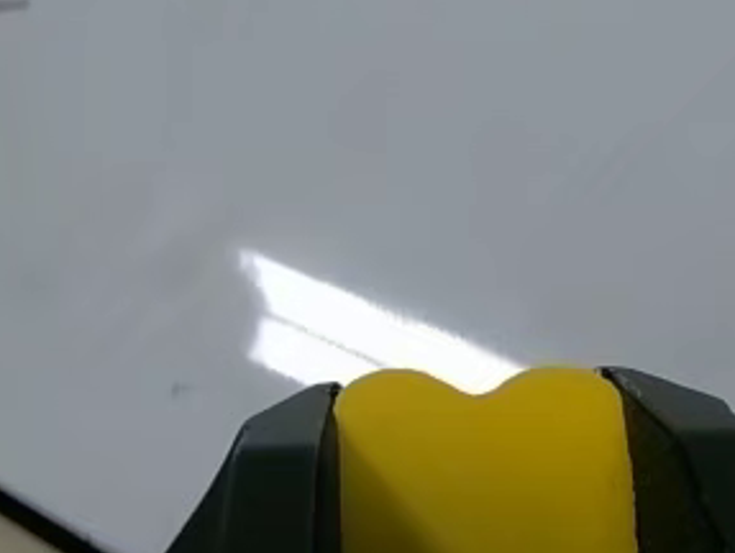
Query: what is distance of the spot at pixel (385,474) to the camera
Report lengths in inches. A rough figure will do. Don't use digits.
Result: Four inches.
Query: Can you see whether the spot at pixel (398,549) or the spot at pixel (154,275) is farther from the camera?
Result: The spot at pixel (154,275).
Query: Check whether the distance from the camera to the spot at pixel (188,431) is below 3 inches.
Result: No.
Query: How far into the scene is the spot at pixel (467,444), counting from the camera? Report lengths in inches. A rough figure will do. Don't use digits.
Result: Four inches.
